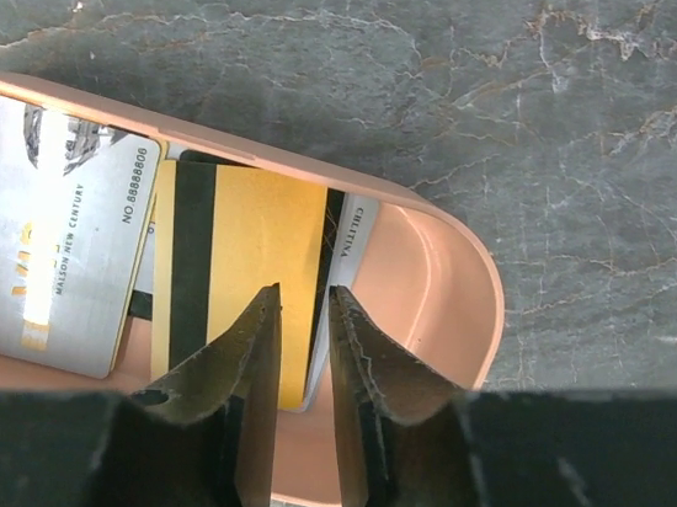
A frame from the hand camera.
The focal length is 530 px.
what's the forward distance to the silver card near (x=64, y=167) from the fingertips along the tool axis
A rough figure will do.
4 centimetres

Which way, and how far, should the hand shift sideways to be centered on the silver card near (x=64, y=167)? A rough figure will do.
8 centimetres to the left

